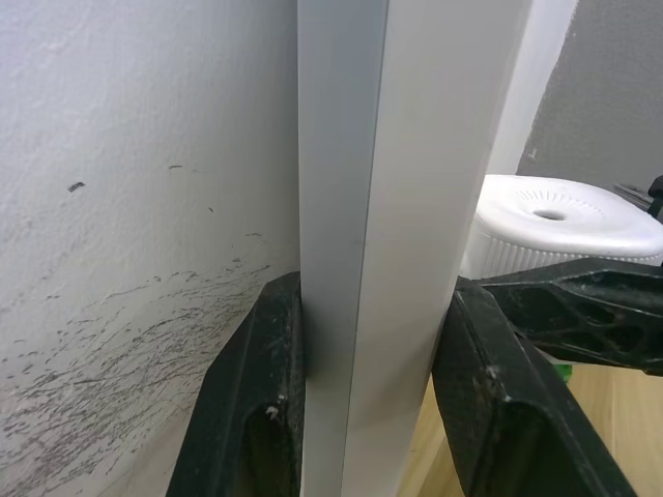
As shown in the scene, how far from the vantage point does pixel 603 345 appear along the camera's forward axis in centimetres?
9.7

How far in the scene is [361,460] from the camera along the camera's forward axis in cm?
9.6

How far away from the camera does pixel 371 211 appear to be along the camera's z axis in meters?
0.06

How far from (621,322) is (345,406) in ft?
0.22

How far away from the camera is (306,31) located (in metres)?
0.06

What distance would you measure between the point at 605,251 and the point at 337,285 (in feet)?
0.24

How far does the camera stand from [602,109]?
1.905 ft

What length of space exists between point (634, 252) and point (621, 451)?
36.2cm

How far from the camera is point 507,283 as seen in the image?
9.9 cm

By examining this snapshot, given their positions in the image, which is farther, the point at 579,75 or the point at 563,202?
the point at 579,75

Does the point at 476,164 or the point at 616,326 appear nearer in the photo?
the point at 476,164

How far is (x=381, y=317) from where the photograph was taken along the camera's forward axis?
7.2 cm

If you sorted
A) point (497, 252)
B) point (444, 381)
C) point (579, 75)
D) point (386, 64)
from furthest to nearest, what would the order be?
point (579, 75) > point (497, 252) > point (444, 381) > point (386, 64)

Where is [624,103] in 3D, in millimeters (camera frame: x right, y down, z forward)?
(408, -202, 567)

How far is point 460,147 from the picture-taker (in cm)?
6.1

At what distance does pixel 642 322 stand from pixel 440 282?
0.06m

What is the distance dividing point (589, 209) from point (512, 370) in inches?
3.41

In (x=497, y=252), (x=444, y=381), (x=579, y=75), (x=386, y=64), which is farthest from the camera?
(x=579, y=75)

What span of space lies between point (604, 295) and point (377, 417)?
5.9cm

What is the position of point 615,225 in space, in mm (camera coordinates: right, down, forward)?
(79, -6, 112)

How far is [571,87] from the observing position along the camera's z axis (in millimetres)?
584

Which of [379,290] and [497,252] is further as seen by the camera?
[497,252]

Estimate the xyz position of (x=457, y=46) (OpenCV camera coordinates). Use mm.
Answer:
(17, -27, 55)
